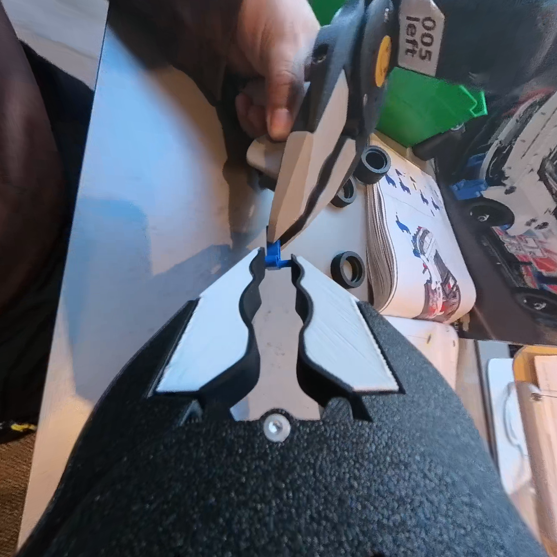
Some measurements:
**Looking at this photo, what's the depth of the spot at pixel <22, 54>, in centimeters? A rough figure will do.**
About 16 centimeters.

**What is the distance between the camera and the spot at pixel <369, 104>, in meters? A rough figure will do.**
About 0.16 meters.

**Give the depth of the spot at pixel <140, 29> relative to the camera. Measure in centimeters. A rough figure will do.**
About 19 centimeters.

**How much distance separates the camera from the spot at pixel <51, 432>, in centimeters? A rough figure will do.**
About 13 centimeters.

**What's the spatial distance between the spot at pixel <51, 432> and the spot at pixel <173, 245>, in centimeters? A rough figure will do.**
About 13 centimeters.

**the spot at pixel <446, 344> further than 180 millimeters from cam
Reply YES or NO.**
YES.

